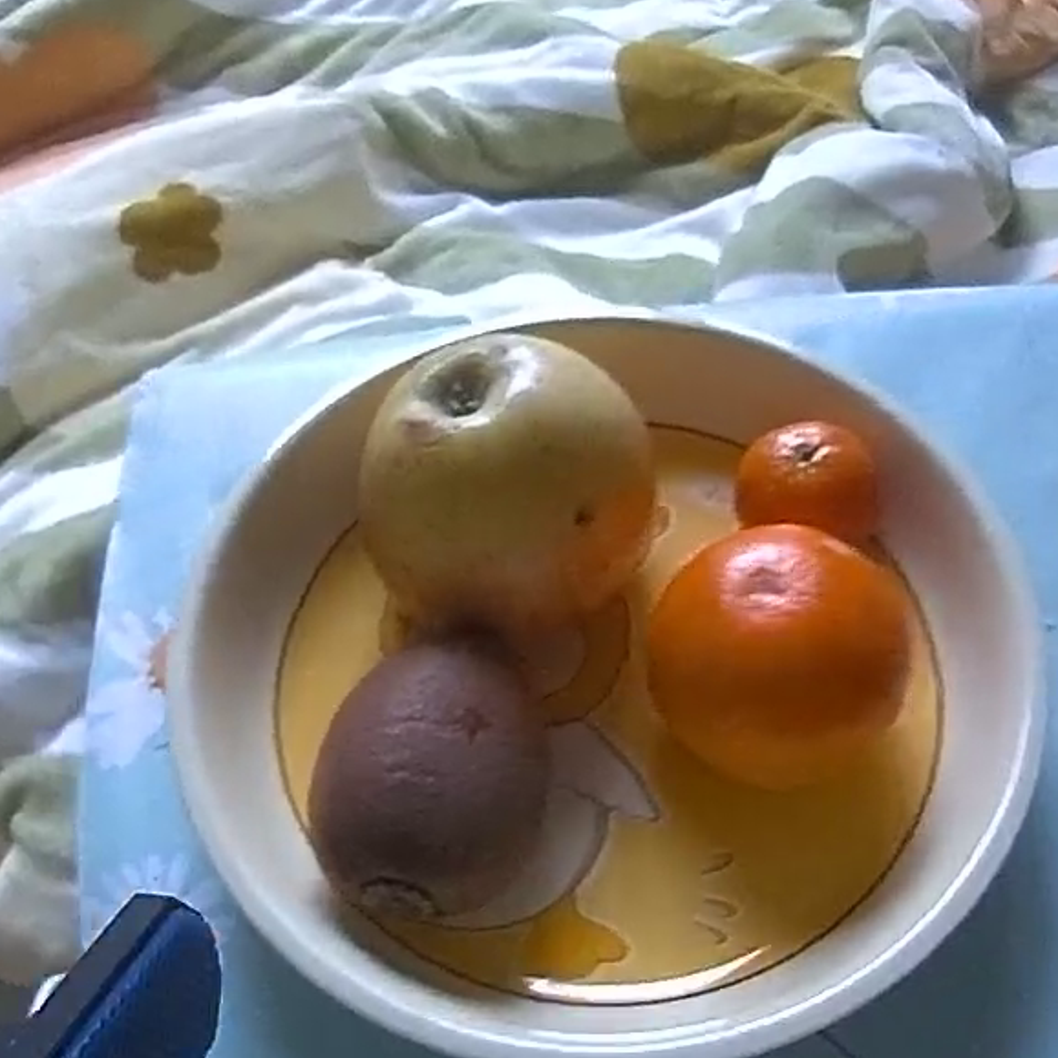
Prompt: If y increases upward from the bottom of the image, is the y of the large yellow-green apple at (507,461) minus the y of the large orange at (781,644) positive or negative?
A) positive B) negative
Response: A

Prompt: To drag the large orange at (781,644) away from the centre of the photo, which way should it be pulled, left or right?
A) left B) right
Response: B

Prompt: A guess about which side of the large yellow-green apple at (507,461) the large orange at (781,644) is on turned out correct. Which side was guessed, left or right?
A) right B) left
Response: A

